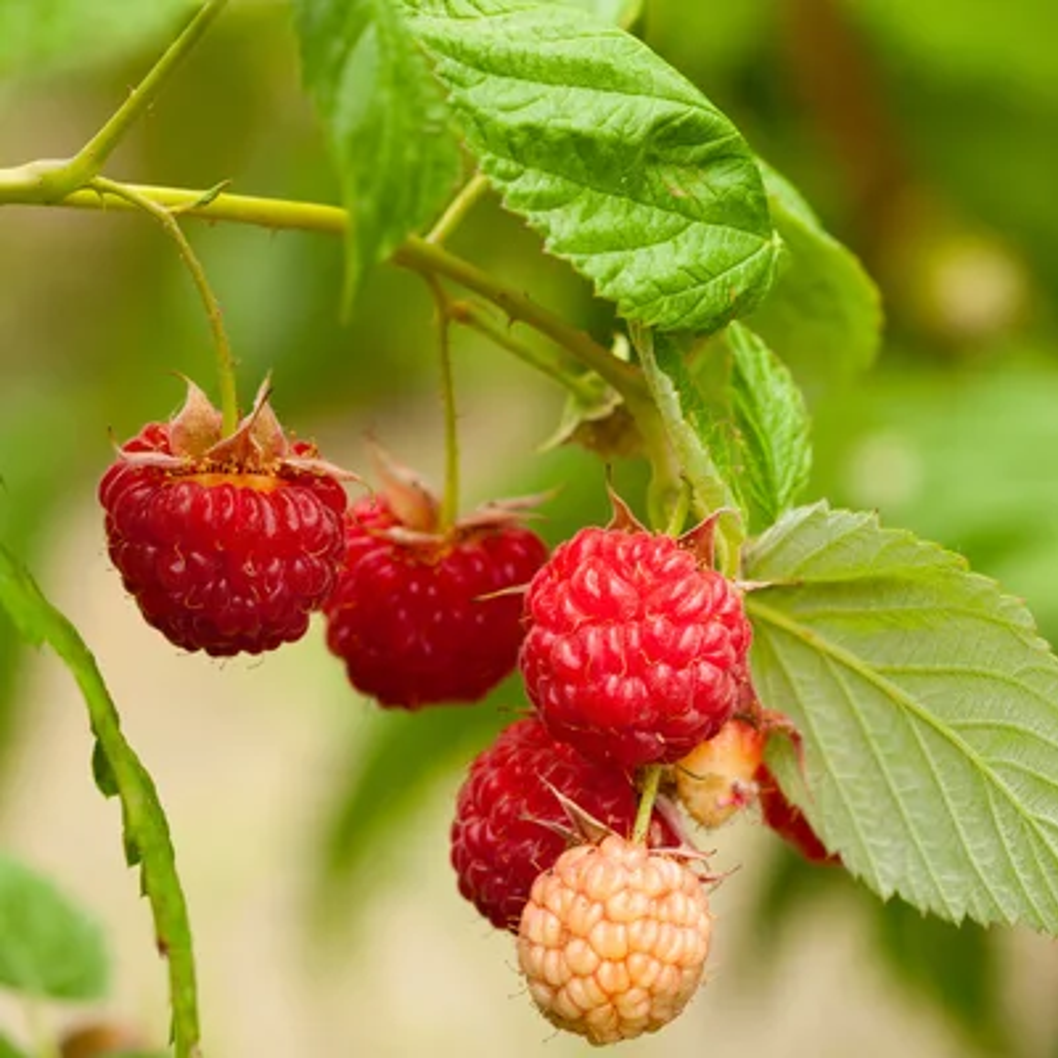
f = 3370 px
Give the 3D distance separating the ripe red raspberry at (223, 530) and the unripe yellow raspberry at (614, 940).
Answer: roughly 0.044 m
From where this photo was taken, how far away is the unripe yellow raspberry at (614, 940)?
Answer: roughly 0.259 m
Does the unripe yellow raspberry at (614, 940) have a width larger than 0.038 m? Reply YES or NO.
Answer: NO
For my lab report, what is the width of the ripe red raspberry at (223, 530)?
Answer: roughly 0.020 m
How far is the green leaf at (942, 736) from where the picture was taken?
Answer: roughly 0.277 m
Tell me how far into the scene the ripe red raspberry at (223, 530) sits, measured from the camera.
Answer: roughly 0.264 m
